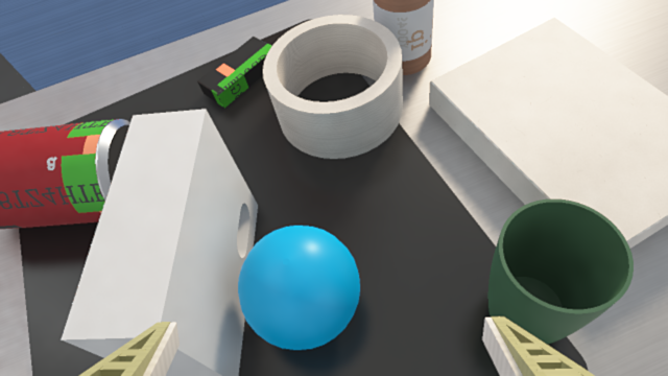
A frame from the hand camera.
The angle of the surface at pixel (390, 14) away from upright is 0°.
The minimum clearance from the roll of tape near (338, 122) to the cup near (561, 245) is 11.8 cm.
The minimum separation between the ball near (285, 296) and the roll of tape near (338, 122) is 7.5 cm.
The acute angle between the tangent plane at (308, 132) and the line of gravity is 0°.
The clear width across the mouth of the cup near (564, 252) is 4.9 cm.
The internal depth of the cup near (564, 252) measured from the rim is 7.4 cm.
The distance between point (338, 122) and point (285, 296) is 12.6 cm.
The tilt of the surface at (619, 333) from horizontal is 0°.
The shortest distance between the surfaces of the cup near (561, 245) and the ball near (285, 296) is 6.5 cm.
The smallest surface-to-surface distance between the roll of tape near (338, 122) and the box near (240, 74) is 3.0 cm.
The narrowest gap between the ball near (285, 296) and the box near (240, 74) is 14.9 cm.
